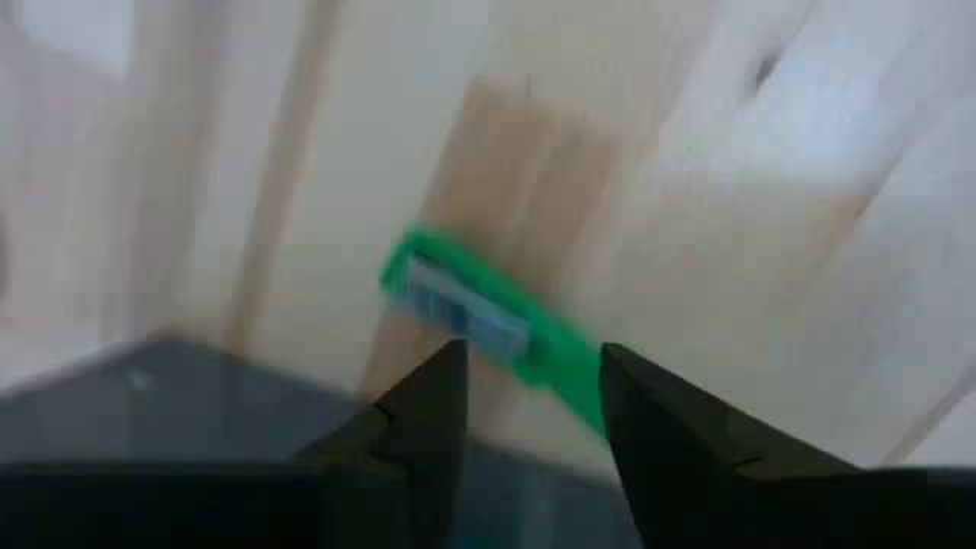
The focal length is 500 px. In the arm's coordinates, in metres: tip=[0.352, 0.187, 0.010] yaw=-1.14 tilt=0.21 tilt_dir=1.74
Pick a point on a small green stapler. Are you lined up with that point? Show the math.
Small green stapler: at (487, 321)
Where the gripper would land: (541, 340)
Error right in the picture: about -0.012 m
Error up in the picture: about 0.007 m
Picture right, in the arm's axes = (cos(yaw), sin(yaw)) = (cos(-1.14), sin(-1.14)) = (0.418, -0.909)
Picture up, in the arm's axes = (-sin(yaw), cos(yaw)) = (0.909, 0.418)
Move = error right * picture right + error up * picture up = -0.012 * (0.418, -0.909) + 0.007 * (0.909, 0.418) = (0.001, 0.014) m
New position = tip + move = (0.352, 0.187) + (0.001, 0.014) = (0.353, 0.201) m
Distance to move = sqrt(0.001^2 + 0.014^2) = 0.014 m
Lined up (within 0.02 m)? 0.014 < 0.02, so yes
